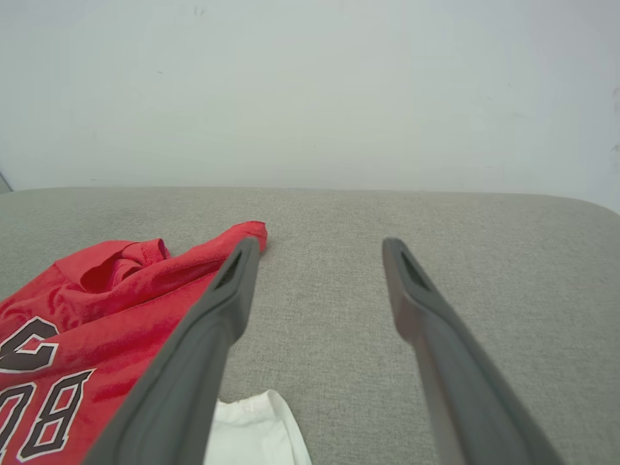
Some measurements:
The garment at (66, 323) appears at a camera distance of 27 cm.
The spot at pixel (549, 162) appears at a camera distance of 56 cm.
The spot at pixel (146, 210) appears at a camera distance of 46 cm.
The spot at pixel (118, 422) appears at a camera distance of 5 cm.
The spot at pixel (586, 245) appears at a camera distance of 35 cm.
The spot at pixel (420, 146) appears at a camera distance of 58 cm.
